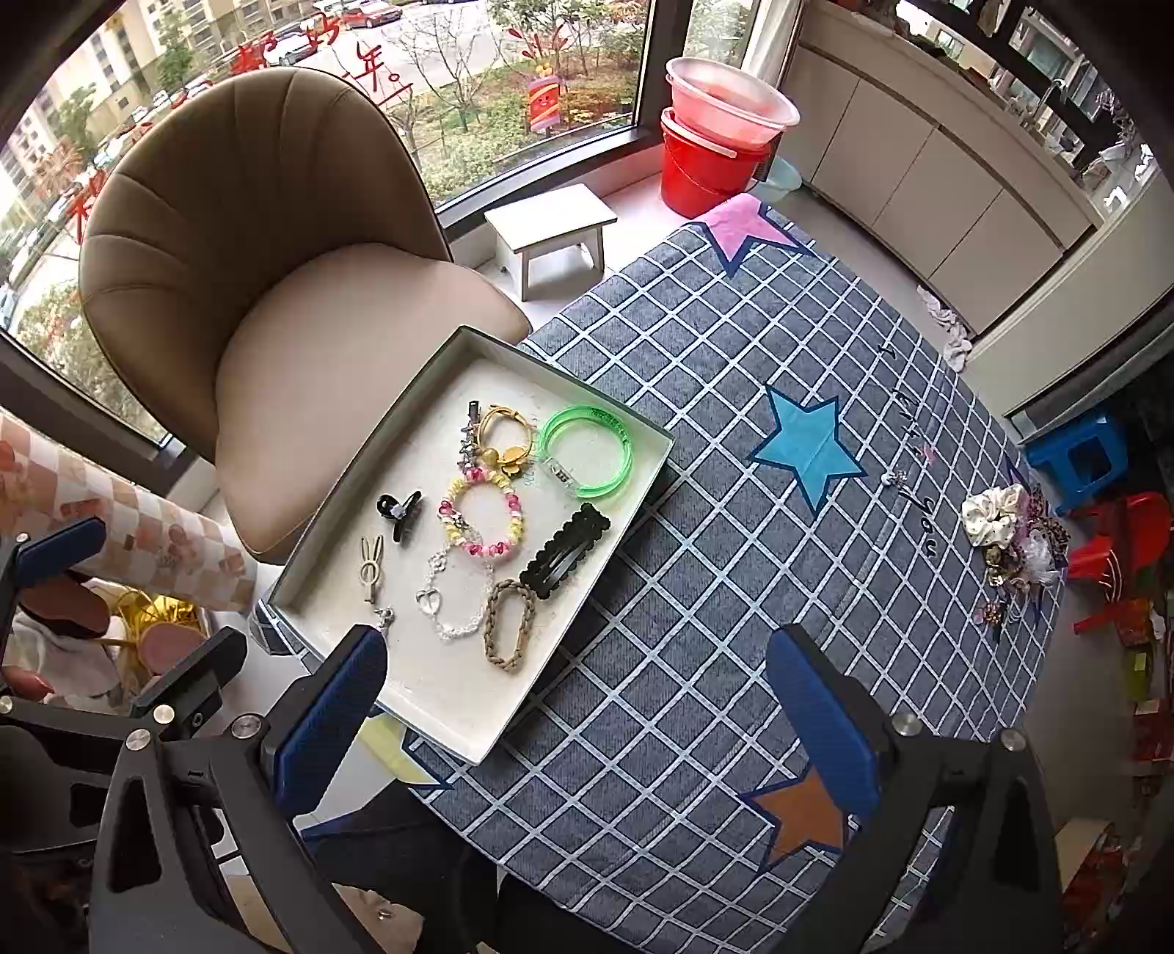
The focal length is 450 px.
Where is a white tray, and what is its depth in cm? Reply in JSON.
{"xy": [446, 690], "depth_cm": 31.9}
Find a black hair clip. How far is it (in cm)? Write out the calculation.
Pixel: (552, 564)
Opposite edges: (530, 588), (598, 512)
Apparent span = √((598 - 530)² + (588 - 512)²) = 102 px
Physical span ≈ 7.9 cm
Depth = focal length × physical span / apparent span = 450 × 7.9 / 102 = 34.9 cm
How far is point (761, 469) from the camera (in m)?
0.385
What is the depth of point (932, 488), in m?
0.390
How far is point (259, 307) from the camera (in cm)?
56.6
